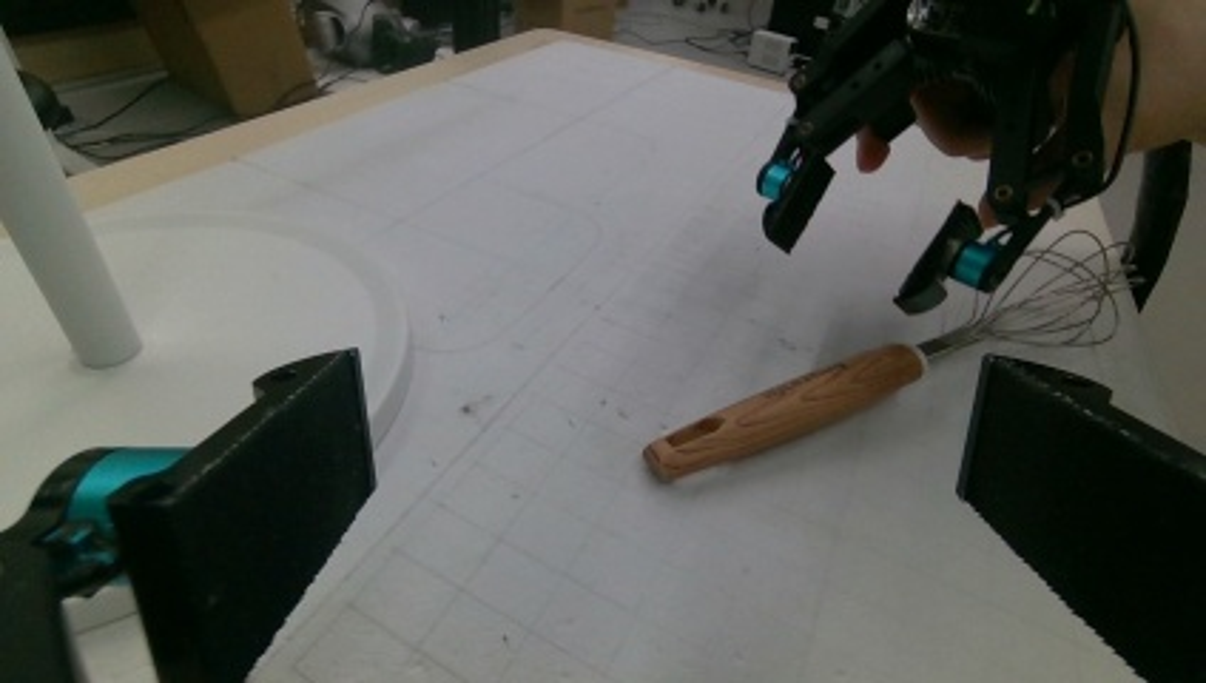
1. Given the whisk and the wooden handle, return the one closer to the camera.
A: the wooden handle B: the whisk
A: the wooden handle
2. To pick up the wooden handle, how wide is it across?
0.7 inches.
